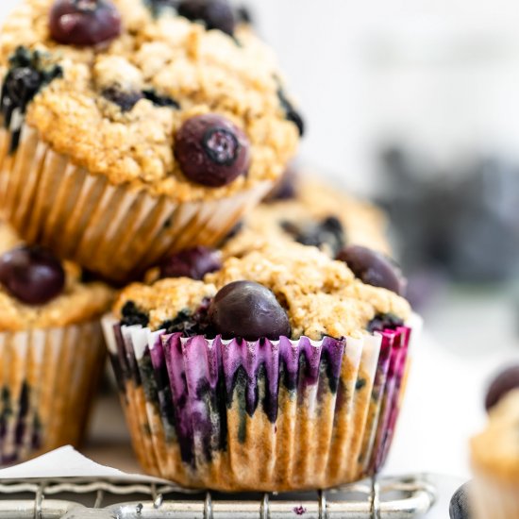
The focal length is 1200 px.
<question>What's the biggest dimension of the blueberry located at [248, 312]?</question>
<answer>Probably 1.7 centimetres.</answer>
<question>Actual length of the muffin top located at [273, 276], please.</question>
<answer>It comes to about 6.5 centimetres.</answer>
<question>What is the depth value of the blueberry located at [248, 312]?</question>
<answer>The blueberry located at [248, 312] sits about 25.1 centimetres away.</answer>
